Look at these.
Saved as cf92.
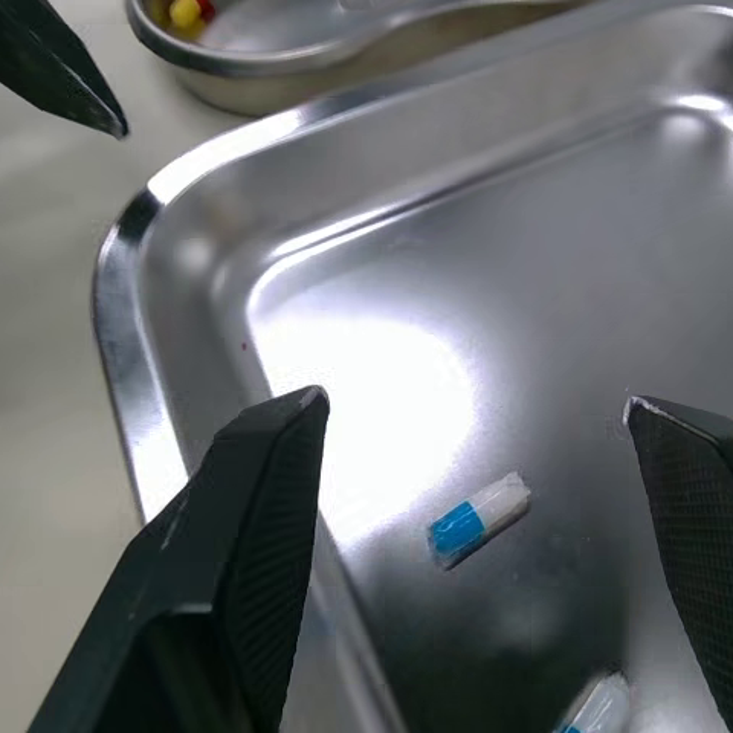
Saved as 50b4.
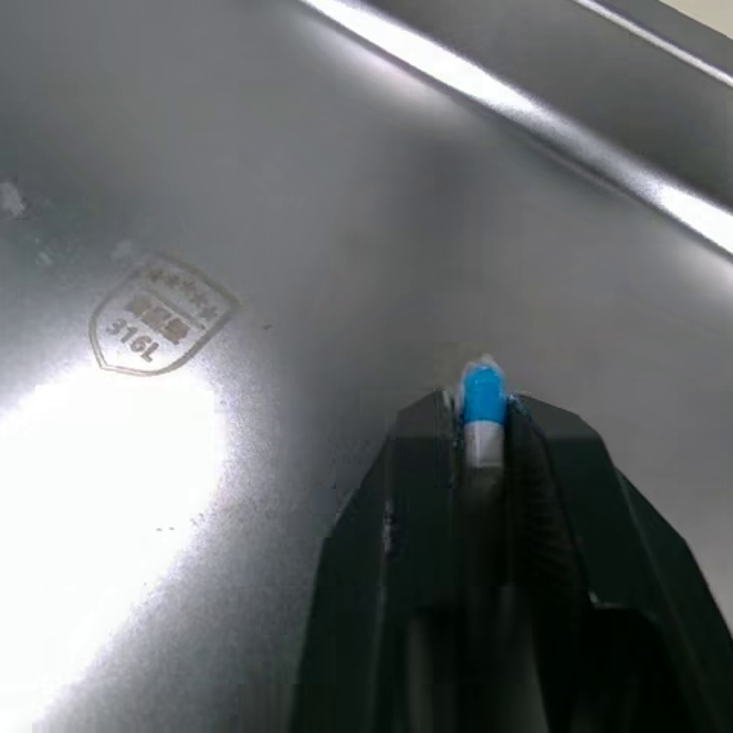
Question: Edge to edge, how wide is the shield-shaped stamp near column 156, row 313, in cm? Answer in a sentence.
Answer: The span of the shield-shaped stamp near column 156, row 313 from edge to edge is 2.4 cm.

